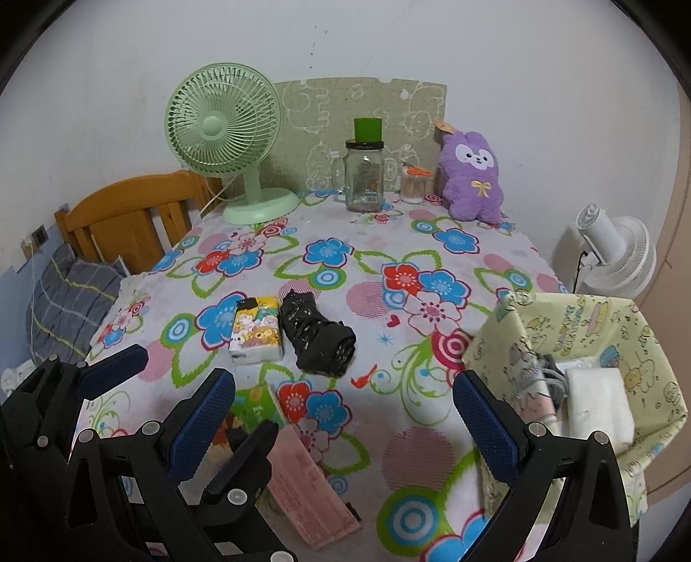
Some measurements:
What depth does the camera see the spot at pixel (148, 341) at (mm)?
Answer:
Approx. 265 mm
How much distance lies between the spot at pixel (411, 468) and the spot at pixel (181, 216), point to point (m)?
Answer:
Approx. 0.796 m
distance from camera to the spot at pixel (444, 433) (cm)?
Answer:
Approx. 18.7 cm
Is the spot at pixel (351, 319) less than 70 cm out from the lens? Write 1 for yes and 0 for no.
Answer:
1
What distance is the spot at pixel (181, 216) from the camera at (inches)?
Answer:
Approx. 25.4 in
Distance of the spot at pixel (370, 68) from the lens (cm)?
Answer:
Approx. 41.6 cm
